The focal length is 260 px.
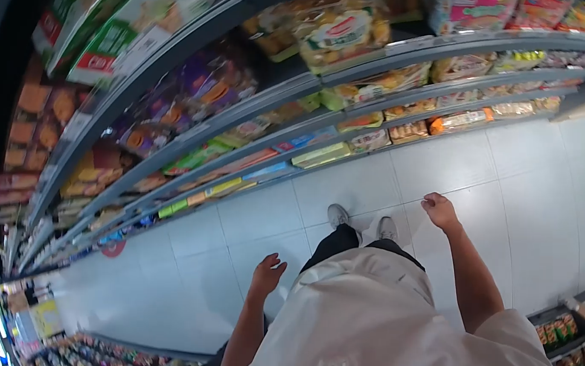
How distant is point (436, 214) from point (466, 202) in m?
0.924

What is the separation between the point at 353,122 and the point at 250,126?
419mm

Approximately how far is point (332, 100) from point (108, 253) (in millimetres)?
3032

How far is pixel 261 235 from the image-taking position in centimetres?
165.0

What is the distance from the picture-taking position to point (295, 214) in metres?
1.576

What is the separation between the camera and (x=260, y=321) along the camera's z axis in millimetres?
520

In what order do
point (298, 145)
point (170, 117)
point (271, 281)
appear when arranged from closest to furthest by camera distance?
point (170, 117), point (271, 281), point (298, 145)

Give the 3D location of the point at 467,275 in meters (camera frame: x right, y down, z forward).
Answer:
(0.350, 0.173, 0.416)

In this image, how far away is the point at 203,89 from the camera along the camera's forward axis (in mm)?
492

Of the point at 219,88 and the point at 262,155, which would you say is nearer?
the point at 219,88

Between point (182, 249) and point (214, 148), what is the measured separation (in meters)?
1.407

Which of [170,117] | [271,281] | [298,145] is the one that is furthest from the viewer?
[298,145]

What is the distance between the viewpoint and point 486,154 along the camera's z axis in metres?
1.166

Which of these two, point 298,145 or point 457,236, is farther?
point 298,145

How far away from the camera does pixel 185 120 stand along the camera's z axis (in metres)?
0.614

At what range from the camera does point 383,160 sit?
135.2 cm

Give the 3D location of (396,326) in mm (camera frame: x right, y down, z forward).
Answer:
(120, 162, 252)

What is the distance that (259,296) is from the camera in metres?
0.572

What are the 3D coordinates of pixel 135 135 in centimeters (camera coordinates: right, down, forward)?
(-41.1, -13.8, 59.8)

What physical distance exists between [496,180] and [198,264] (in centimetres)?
211.7

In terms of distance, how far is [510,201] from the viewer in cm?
109.5

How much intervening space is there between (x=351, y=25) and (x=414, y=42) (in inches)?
6.20
